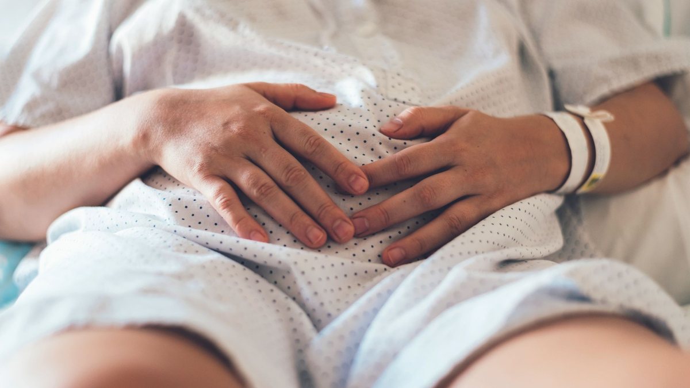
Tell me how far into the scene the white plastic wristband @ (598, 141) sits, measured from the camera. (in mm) Estimated at 531 mm.
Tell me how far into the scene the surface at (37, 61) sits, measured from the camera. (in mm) Estimated at 558 mm.
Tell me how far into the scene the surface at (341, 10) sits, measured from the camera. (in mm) Estimated at 581 mm.
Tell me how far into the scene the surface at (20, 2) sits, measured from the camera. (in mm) Estimated at 628 mm.
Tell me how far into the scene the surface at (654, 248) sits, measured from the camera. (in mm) Estimated at 552 mm.
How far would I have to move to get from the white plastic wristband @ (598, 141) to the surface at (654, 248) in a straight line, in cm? Best guess: 9.6 cm.
